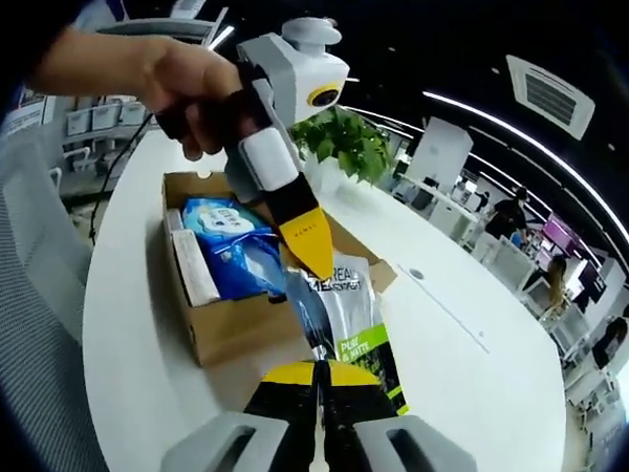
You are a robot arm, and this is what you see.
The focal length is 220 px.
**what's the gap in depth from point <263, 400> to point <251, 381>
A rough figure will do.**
11 cm

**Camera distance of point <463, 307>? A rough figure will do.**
41 cm

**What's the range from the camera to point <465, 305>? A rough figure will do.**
42 cm

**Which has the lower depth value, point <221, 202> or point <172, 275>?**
point <172, 275>

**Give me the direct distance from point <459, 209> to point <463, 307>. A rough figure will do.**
289 cm

